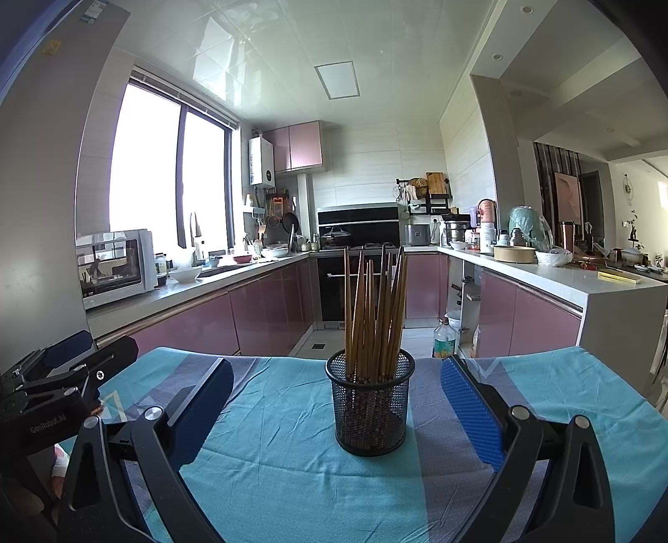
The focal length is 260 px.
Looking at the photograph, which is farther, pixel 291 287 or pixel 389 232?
pixel 389 232

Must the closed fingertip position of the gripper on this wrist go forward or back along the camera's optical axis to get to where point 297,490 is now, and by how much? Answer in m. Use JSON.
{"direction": "forward", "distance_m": 0.051}

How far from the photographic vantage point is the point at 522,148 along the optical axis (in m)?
2.26

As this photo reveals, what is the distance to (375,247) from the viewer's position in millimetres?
2423

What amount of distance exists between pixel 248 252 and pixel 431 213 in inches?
77.77

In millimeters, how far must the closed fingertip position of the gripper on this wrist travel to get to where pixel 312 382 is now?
266

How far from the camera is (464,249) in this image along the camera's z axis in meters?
1.70

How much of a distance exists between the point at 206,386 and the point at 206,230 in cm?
223.2

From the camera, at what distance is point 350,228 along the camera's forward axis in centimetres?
271.8

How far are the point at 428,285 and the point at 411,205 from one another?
0.96 meters

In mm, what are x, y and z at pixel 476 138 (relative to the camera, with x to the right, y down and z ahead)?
(1101, -1178, 1526)

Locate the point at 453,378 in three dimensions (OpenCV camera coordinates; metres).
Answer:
(0.052, 0.039, 0.100)

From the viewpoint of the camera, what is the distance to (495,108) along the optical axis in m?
1.26

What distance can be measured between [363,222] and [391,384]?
262.7 centimetres

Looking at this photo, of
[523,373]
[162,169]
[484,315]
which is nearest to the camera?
[523,373]

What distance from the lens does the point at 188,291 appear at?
842mm

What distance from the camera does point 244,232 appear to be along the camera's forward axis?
2.29 m

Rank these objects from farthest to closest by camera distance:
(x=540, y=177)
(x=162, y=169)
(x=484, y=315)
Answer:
1. (x=540, y=177)
2. (x=162, y=169)
3. (x=484, y=315)

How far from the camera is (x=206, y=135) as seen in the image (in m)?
1.77

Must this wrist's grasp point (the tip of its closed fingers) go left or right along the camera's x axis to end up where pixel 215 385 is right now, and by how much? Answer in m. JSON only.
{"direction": "left", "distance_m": 0.049}

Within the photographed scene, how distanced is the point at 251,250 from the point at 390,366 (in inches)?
85.28

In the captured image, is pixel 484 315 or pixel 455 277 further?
pixel 455 277

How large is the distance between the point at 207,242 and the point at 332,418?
211.9 centimetres

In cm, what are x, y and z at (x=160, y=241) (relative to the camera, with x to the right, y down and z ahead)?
(-117.2, -32.2, 140.3)

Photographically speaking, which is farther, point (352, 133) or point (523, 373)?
point (352, 133)

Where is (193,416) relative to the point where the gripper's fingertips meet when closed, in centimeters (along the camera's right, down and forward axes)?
(-5.0, 0.7, -5.8)

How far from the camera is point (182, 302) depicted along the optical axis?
2.686 feet
